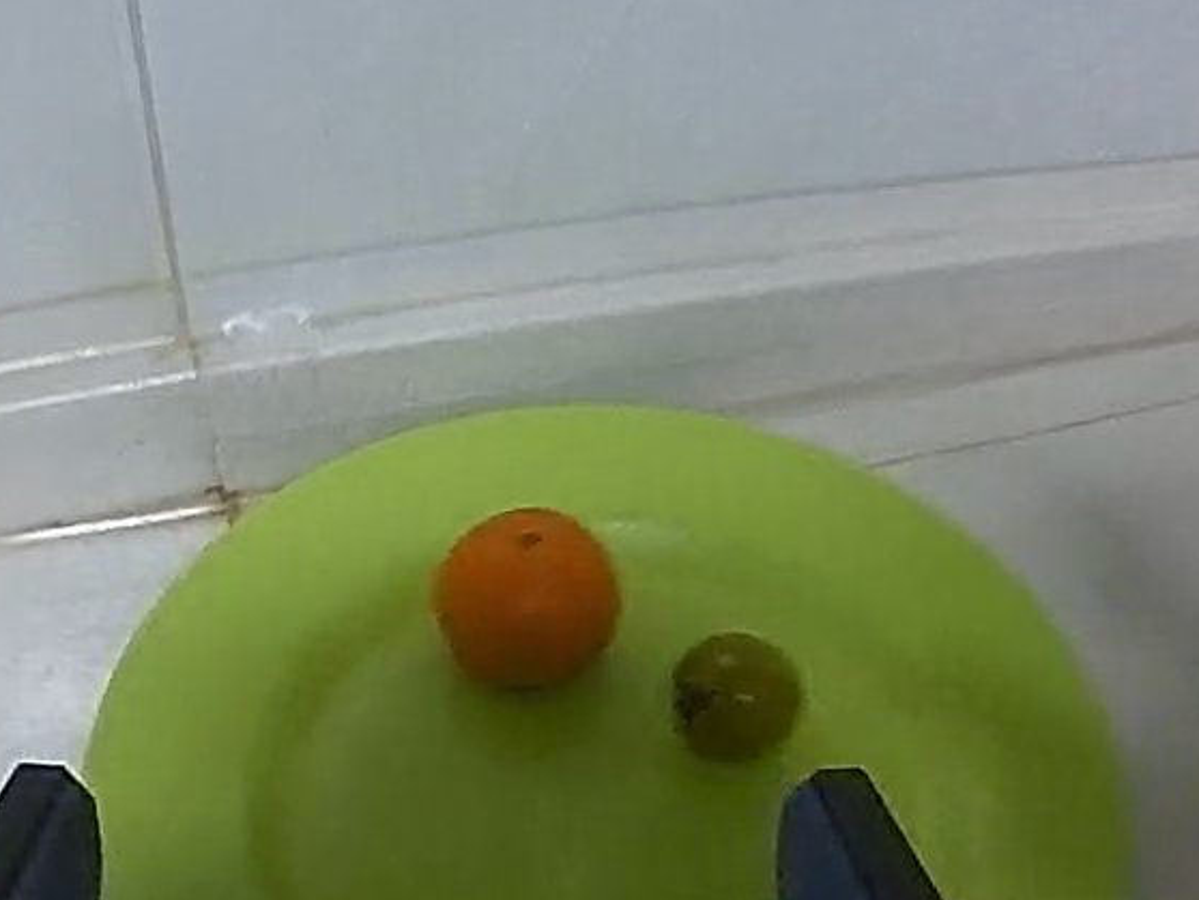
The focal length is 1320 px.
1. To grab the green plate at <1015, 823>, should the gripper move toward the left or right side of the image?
right
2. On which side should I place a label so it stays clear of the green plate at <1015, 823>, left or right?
left
